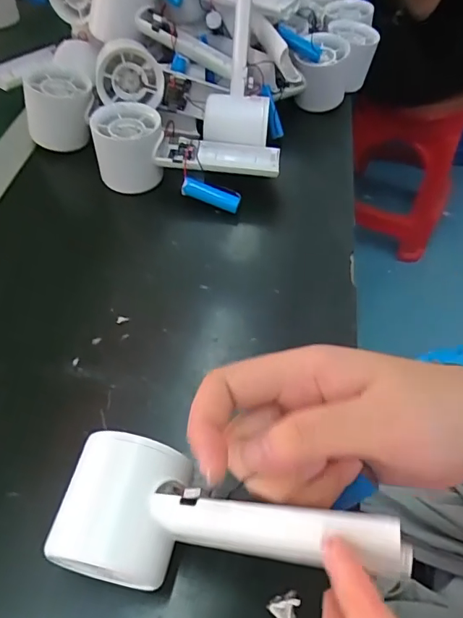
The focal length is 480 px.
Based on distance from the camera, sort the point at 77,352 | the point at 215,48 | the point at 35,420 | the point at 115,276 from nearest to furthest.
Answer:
the point at 35,420 < the point at 77,352 < the point at 115,276 < the point at 215,48

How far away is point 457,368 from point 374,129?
3.543 feet

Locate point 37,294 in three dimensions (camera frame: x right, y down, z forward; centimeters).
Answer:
(-14.1, -1.0, 35.0)

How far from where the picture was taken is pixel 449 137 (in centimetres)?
123.9

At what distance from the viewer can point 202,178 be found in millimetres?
409

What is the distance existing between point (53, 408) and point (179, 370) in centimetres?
8.1

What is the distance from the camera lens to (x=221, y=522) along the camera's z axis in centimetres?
19.6

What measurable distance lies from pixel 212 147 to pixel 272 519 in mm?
324

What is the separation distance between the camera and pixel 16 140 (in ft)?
1.469

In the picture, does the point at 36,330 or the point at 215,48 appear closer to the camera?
the point at 36,330

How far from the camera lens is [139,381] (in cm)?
30.8

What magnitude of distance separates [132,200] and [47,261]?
100 millimetres

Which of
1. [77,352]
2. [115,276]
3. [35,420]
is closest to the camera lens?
[35,420]

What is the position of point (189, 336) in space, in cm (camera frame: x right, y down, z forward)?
(-2.8, 1.9, 32.9)

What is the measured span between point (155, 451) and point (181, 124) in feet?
1.133

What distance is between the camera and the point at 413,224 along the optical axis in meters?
1.396

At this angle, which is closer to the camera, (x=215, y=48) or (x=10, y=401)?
(x=10, y=401)

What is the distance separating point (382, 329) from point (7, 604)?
1.556 meters

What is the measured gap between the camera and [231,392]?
19.2cm

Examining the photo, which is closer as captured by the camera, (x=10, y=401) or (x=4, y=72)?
(x=10, y=401)

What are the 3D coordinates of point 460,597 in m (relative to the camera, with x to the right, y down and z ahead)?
(0.165, 0.208, 0.346)

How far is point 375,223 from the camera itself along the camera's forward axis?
137.9 cm

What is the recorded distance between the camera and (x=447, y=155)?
1302mm
